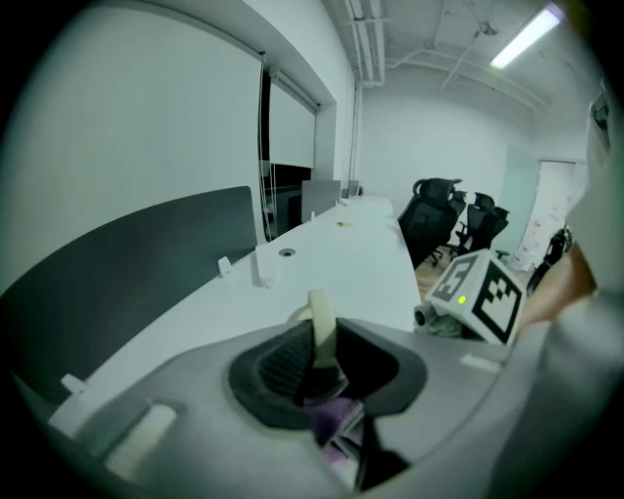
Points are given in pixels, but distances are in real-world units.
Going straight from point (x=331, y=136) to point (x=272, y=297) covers 155 centimeters.
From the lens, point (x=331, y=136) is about 125 centimeters away.
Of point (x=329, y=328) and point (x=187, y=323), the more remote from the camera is point (x=187, y=323).
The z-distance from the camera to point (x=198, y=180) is 43 centimeters.
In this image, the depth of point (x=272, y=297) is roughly 36 centimeters.
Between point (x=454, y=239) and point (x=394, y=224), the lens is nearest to point (x=394, y=224).
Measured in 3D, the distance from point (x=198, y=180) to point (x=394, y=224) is 119 centimeters.
